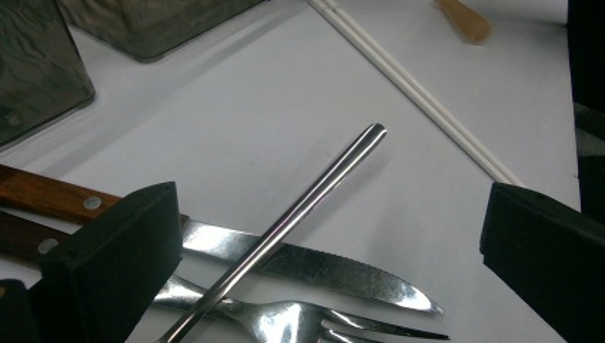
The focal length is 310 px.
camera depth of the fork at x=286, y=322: 11 cm
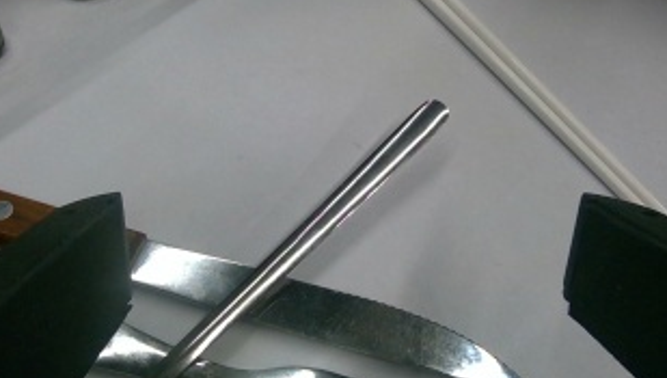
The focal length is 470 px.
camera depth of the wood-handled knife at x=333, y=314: 13 cm
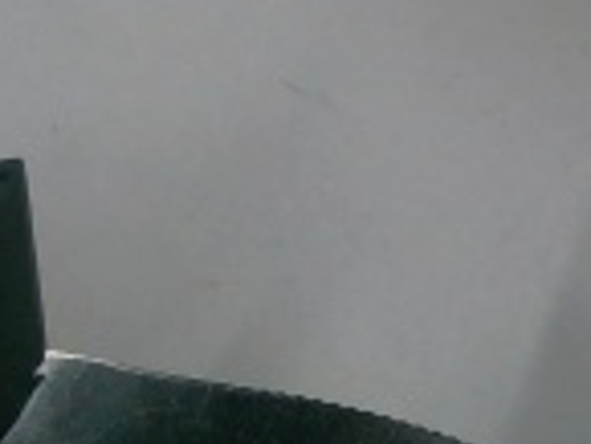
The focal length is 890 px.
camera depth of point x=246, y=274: 14 cm
